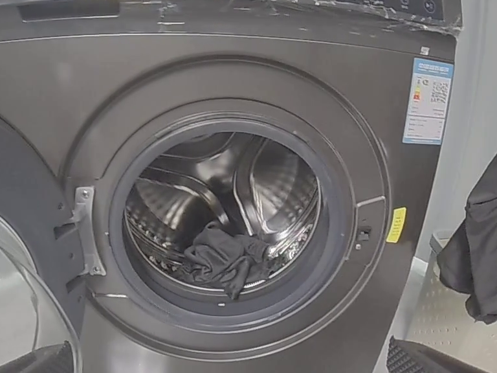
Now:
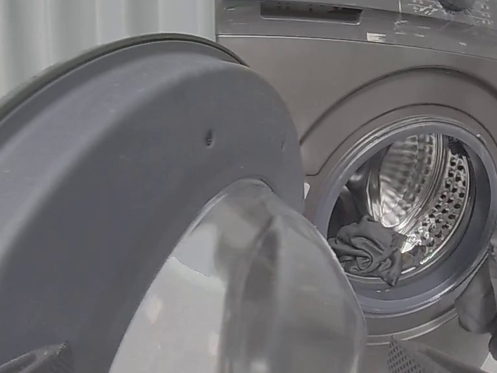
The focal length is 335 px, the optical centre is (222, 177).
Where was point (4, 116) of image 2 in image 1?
moved
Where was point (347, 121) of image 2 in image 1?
[124, 121]
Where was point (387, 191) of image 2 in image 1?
[260, 195]
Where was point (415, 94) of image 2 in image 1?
[203, 88]
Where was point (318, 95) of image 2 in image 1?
[84, 95]
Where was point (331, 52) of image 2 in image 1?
[92, 49]
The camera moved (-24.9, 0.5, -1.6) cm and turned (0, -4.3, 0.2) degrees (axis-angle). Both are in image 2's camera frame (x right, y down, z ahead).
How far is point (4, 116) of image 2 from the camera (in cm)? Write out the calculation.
In image 1: it moved, so can't triangulate
Depth by eye: about 9.6 cm
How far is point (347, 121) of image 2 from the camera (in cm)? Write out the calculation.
In image 1: (124, 121)
Lens distortion: too large to triangulate
Depth by eye: about 41.4 cm
